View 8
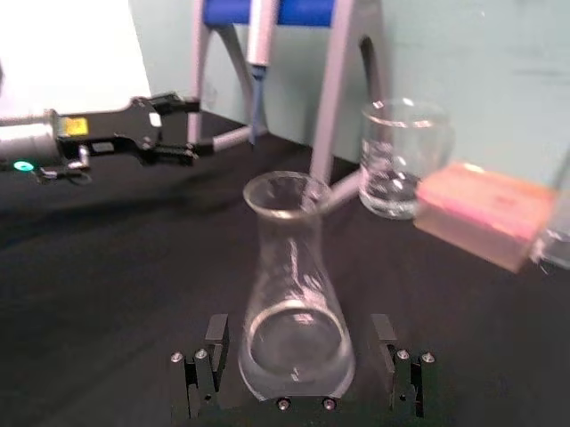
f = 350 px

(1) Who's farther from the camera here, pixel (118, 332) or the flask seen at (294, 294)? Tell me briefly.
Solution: Pixel (118, 332), by depth.
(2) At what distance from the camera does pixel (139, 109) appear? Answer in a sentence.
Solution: It's 37.8 cm away.
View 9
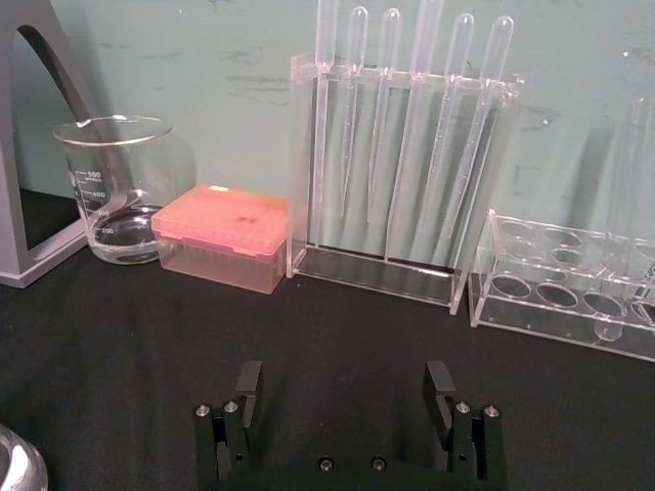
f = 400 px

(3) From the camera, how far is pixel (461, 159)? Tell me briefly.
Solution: About 34.2 cm from the camera.
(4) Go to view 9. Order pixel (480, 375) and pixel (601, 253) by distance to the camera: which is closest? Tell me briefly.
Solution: Pixel (480, 375), I think.
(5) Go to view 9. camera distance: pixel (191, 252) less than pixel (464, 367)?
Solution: no
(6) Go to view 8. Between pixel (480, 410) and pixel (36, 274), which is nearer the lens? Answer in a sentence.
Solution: Pixel (480, 410) is nearer the lens.
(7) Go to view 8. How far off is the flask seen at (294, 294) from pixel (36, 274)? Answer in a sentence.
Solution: I'd say 31.8 cm.
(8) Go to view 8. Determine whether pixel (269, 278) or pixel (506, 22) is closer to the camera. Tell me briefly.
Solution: Pixel (269, 278).
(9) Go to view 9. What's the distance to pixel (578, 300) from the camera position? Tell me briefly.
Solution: About 32.0 cm from the camera.
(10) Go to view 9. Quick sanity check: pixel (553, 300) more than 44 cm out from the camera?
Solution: no
